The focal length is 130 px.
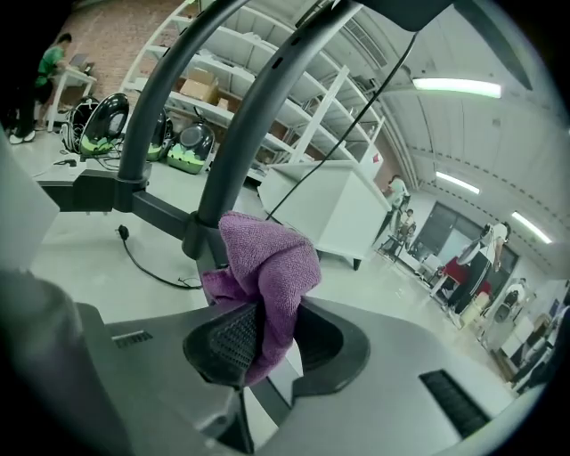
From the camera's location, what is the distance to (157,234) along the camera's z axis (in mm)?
269

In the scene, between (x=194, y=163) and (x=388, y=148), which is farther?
(x=388, y=148)

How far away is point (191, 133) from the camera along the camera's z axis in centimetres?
77.2

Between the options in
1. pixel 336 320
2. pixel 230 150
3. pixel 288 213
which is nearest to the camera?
pixel 336 320

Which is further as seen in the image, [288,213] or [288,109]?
[288,109]

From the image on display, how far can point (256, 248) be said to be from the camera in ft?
0.312

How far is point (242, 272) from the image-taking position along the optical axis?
9.6cm

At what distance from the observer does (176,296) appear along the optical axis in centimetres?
18.7

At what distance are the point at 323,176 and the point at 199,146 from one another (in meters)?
0.926

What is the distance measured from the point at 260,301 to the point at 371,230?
78.1cm

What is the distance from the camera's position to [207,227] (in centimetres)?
18.1

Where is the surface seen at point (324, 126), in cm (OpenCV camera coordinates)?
(71.3, -174.3, 189.7)

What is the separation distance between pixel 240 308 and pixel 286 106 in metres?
1.756

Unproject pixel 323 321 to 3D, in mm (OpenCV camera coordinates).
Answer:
(23, 51, 64)

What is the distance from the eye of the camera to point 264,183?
3.833ft

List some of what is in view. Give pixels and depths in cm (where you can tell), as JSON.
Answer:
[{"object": "cloth", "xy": [265, 259], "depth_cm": 9.5}, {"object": "curved posts", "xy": [152, 117]}]

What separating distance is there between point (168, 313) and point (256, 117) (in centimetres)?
30.6

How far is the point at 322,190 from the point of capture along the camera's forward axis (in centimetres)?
55.4
